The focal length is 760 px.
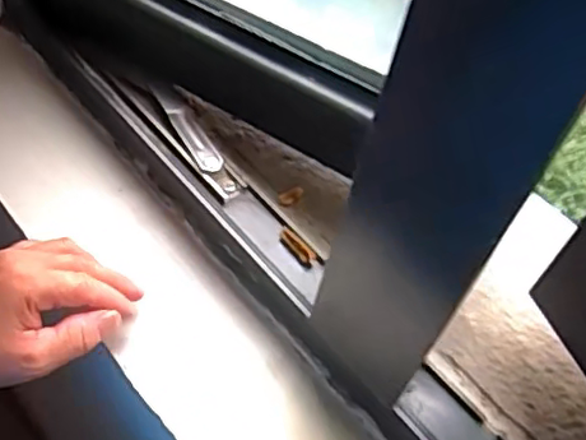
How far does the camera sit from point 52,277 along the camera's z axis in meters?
0.427

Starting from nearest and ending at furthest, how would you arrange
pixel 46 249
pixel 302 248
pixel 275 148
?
pixel 46 249 → pixel 302 248 → pixel 275 148

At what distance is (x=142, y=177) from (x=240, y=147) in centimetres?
7.9

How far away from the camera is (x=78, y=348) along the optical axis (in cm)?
42.9

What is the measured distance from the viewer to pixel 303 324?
1.550ft

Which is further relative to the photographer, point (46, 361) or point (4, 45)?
point (4, 45)

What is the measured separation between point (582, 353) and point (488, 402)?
0.199 ft

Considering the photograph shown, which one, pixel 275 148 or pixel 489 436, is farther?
pixel 275 148

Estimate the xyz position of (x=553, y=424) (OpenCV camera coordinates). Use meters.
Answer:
(0.151, 0.122, 0.494)

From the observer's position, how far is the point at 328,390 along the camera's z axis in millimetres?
488

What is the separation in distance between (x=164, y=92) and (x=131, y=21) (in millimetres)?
61

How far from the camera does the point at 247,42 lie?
52.3cm

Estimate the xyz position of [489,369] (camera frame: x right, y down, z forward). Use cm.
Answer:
(11.9, 9.3, 51.0)

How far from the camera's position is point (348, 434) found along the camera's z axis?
481 millimetres

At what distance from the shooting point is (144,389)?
1.549 ft

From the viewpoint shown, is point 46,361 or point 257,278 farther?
point 257,278

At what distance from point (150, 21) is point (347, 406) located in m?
0.307

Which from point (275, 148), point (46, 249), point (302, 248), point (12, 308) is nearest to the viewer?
point (12, 308)

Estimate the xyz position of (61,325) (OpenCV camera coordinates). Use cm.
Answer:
(-13.6, 6.2, 42.9)

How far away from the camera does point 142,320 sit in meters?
0.498

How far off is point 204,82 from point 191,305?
0.175m

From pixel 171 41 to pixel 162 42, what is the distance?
0.012 meters

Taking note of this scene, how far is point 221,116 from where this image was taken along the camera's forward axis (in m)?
0.591
